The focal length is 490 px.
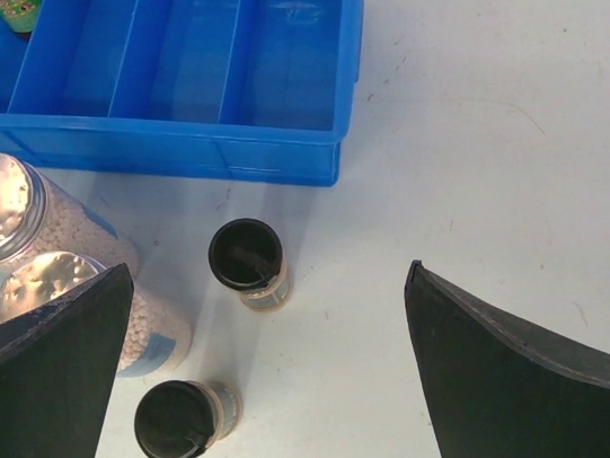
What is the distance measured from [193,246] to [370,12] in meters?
0.261

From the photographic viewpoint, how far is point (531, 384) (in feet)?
0.267

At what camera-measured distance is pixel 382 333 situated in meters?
0.353

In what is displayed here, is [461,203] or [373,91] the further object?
[373,91]

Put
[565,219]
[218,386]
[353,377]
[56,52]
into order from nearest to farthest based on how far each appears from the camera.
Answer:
[218,386] < [353,377] < [565,219] < [56,52]

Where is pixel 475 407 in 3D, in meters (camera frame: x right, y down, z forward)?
(0.035, 0.037, 0.102)

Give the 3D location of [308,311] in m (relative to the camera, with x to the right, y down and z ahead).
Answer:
(0.002, 0.061, 0.359)

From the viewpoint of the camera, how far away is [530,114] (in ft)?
1.314

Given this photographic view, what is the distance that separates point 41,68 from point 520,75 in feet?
1.300

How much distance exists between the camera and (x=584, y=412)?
0.223ft

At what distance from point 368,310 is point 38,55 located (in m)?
0.332

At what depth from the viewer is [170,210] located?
38.7 centimetres

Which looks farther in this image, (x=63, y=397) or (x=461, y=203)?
(x=461, y=203)

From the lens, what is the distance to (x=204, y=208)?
38.7cm

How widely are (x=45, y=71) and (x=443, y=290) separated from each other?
1.301 feet

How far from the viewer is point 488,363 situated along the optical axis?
0.096m

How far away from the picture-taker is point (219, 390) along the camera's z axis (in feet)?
0.998

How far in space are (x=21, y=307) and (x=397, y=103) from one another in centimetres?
31.6

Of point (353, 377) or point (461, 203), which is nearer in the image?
point (353, 377)

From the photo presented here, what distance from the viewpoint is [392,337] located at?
0.352m

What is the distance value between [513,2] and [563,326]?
0.279 metres

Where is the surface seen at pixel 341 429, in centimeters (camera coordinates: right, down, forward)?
(2.4, 13.7, 33.4)

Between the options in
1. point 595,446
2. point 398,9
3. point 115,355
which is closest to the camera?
point 595,446
